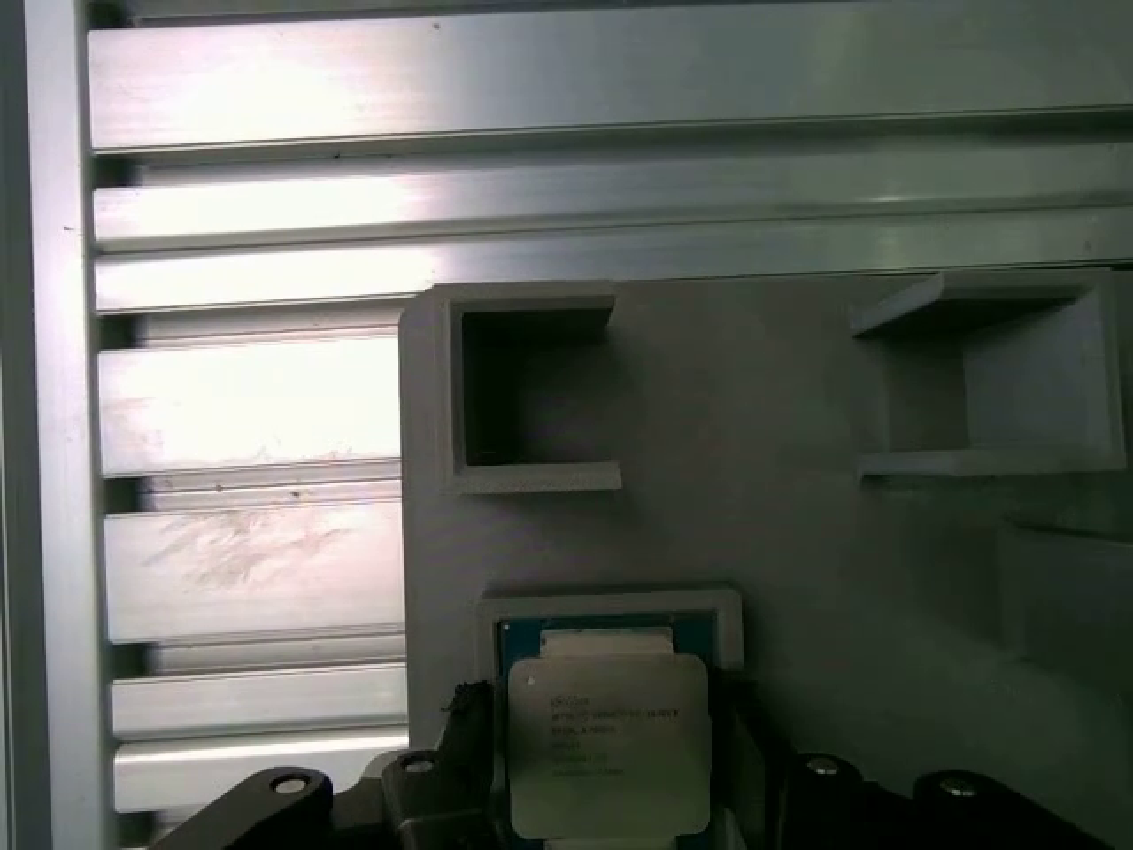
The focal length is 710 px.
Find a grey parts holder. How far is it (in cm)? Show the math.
Location: (997, 358)
Edges: (883, 379), (1117, 366)
Size in pixels = √((1117 - 883)² + (379 - 366)²) = 234 px
True size ≈ 4.7 cm
Distance = focal length × true size / size in pixels = 710 × 4.7 / 234 = 14.3 cm
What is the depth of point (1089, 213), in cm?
17.7
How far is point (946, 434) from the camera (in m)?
0.167
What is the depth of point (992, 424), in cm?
15.8
